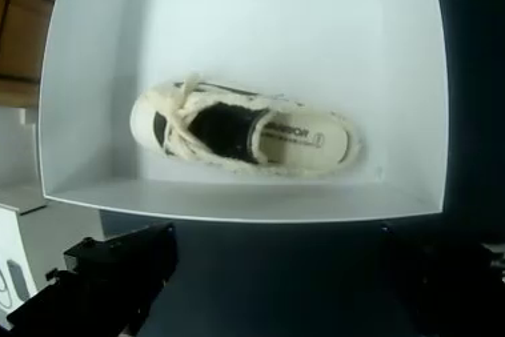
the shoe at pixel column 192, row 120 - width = 3 in
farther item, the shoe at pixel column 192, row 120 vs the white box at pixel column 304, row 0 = the white box
